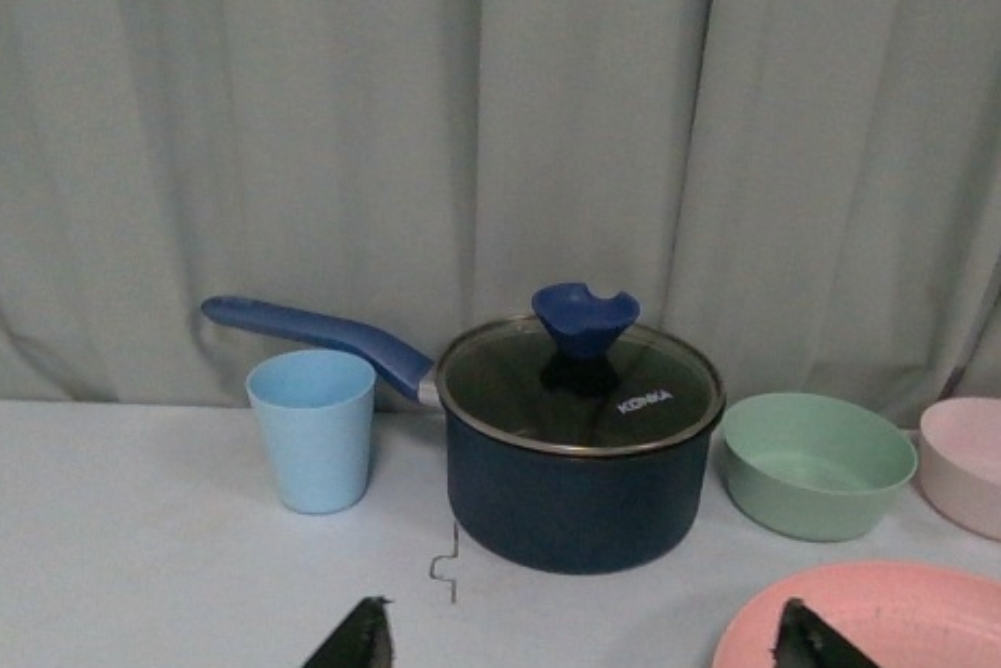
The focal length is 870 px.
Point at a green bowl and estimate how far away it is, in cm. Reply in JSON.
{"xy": [816, 465], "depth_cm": 60.4}
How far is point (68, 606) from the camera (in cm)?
47.7
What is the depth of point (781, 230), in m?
0.55
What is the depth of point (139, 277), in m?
0.58
